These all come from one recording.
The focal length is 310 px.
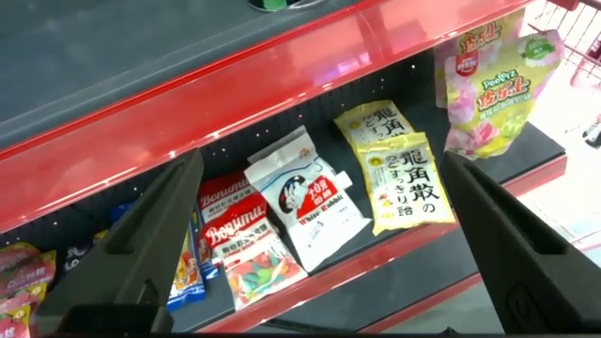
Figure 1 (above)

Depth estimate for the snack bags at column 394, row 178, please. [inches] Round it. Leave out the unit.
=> 21
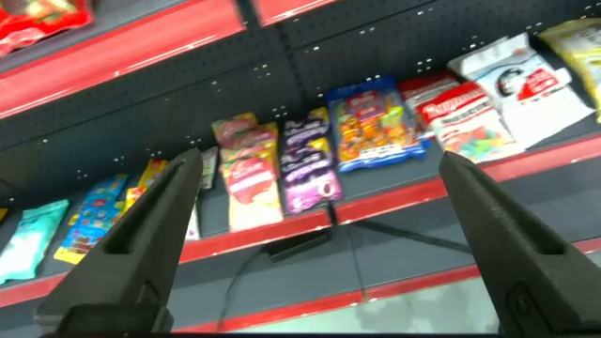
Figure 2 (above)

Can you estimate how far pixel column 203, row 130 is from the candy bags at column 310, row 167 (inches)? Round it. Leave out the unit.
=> 12
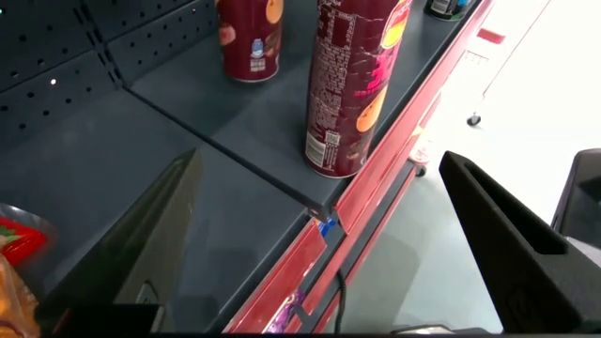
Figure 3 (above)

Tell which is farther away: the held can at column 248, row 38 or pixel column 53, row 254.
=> held can at column 248, row 38
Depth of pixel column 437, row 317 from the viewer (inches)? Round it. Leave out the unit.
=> 43
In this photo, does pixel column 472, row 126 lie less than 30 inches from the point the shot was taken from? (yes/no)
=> No.
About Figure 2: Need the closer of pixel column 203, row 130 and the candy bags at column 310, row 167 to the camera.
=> candy bags at column 310, row 167
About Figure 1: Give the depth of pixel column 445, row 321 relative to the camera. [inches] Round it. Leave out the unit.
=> 33
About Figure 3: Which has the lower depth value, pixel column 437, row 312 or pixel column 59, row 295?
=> pixel column 59, row 295
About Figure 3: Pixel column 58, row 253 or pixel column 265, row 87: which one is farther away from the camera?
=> pixel column 265, row 87
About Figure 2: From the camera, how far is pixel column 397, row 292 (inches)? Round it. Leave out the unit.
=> 32
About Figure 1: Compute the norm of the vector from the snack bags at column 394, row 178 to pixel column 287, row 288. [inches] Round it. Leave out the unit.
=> 10
